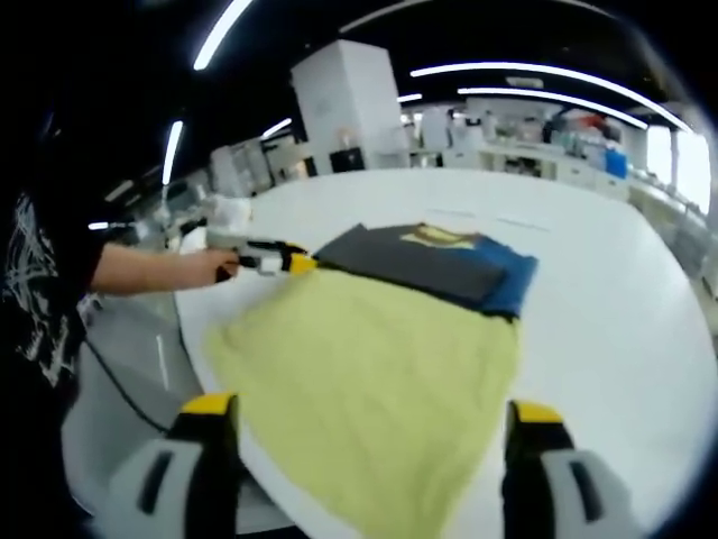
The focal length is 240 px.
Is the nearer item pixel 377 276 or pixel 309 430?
pixel 309 430

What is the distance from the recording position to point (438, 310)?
26.4 centimetres

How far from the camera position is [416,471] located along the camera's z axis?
0.134m

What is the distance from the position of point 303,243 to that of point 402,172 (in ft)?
2.623

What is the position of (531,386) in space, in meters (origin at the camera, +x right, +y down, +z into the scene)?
(0.145, 0.084, 0.163)

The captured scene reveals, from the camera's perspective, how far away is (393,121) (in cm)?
263.1

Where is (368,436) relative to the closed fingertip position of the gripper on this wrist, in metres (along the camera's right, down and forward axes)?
(-0.011, 0.059, 0.037)

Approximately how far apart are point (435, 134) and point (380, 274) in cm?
242.8

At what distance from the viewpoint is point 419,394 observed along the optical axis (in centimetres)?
18.7

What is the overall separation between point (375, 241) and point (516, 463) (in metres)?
0.406

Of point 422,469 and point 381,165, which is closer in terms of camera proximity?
point 422,469

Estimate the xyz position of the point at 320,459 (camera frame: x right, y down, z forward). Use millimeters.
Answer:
(-38, 134, 153)

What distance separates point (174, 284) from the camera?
25.7cm

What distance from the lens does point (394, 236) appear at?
0.438 meters

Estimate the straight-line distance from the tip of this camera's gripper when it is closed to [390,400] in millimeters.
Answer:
71

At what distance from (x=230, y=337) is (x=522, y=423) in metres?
0.351

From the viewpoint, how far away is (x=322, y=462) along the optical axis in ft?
0.497

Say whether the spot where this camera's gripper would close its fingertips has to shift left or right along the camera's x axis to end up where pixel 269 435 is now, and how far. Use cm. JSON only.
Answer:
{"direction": "left", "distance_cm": 10.2}

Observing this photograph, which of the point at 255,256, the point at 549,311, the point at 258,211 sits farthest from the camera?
the point at 258,211

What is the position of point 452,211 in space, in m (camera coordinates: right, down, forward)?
(0.199, -0.192, 0.510)

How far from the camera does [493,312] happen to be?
236 millimetres

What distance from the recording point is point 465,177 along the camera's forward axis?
0.791 meters

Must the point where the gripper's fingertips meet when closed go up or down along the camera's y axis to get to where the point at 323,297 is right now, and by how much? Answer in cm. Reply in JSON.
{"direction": "up", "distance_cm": 5.0}

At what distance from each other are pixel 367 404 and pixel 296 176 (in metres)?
6.189

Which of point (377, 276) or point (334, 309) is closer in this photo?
point (334, 309)

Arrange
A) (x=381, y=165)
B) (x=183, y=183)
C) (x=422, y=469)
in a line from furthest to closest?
1. (x=183, y=183)
2. (x=381, y=165)
3. (x=422, y=469)

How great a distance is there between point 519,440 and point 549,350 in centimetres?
17.5
